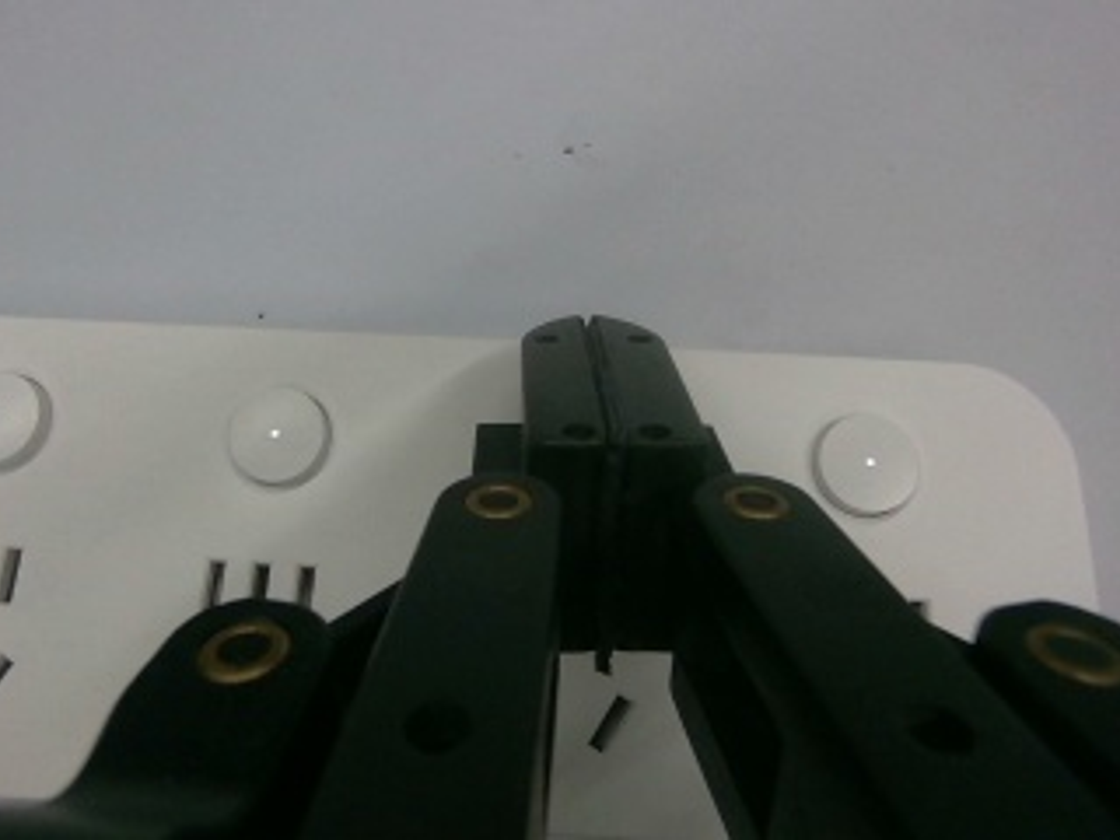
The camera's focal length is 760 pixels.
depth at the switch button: 0.11m.
